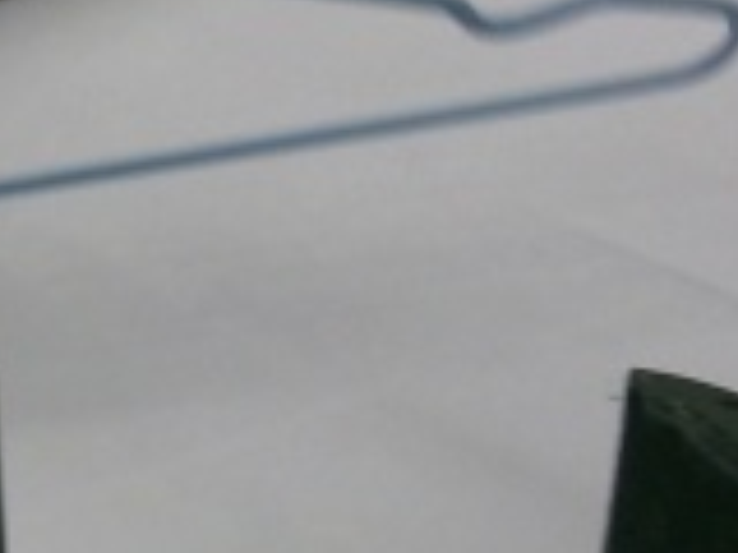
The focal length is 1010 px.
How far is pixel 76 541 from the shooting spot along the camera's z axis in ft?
0.67

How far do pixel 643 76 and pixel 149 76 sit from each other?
0.17 m

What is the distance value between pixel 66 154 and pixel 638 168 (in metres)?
0.18

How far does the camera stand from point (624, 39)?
388 millimetres

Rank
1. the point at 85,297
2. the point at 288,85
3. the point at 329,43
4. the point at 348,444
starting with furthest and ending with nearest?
the point at 329,43 > the point at 288,85 > the point at 85,297 > the point at 348,444

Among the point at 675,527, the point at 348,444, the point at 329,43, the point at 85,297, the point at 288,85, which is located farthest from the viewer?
the point at 329,43

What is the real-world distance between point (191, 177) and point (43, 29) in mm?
135

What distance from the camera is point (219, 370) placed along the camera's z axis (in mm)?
247

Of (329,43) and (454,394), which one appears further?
(329,43)

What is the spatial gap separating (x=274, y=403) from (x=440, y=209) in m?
0.09

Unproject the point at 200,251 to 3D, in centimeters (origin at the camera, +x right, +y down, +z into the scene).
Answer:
(-4.9, -0.7, 28.6)

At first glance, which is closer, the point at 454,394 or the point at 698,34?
the point at 454,394

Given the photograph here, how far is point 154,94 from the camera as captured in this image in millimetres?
359

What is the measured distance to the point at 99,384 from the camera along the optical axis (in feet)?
0.80

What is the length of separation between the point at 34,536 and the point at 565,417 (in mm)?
123

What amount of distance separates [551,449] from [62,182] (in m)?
0.18

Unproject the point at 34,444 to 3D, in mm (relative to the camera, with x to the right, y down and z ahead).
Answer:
(-79, 40, 226)

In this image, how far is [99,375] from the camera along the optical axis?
0.24m

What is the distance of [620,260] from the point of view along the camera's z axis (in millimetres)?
285

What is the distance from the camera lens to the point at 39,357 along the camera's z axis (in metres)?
0.25

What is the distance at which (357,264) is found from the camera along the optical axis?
11.08 inches

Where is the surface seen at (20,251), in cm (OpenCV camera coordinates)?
(-10.2, -0.8, 28.6)

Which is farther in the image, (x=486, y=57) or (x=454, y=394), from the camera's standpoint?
(x=486, y=57)
